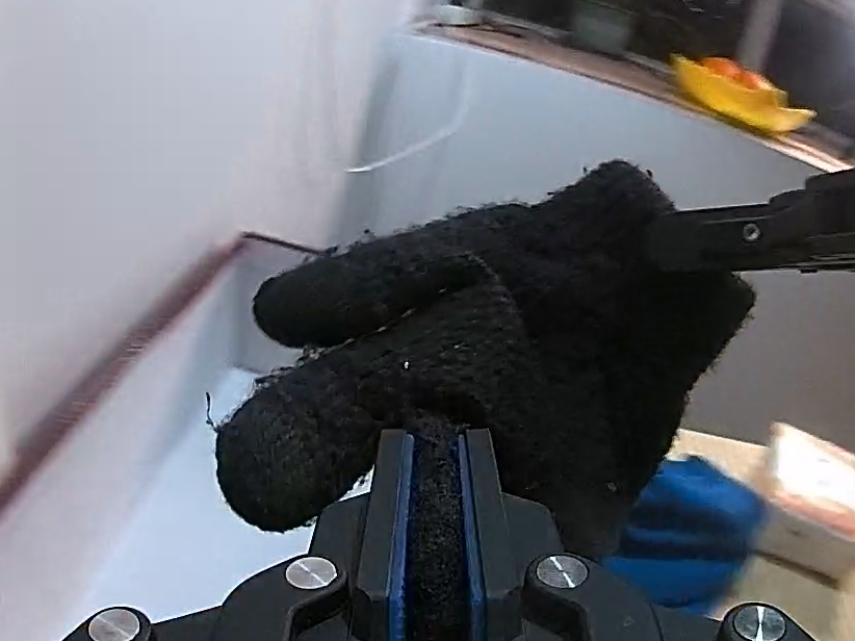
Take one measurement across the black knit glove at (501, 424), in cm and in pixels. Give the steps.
Physical size ≈ 10.3 cm
Opposite edges: (293, 270), (626, 516)
Size in pixels = √((626 − 293)² + (516 − 270)²) = 414 px
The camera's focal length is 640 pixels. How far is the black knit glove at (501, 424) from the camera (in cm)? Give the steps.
Depth = focal length × physical size ÷ size in pixels = 640 × 10.3 ÷ 414 = 15.9 cm
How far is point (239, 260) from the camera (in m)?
0.372
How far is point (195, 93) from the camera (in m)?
0.276
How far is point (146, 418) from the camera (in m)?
0.285
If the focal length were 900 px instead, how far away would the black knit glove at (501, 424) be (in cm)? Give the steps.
Depth = focal length × physical size ÷ size in pixels = 900 × 10.3 ÷ 414 = 22.4 cm
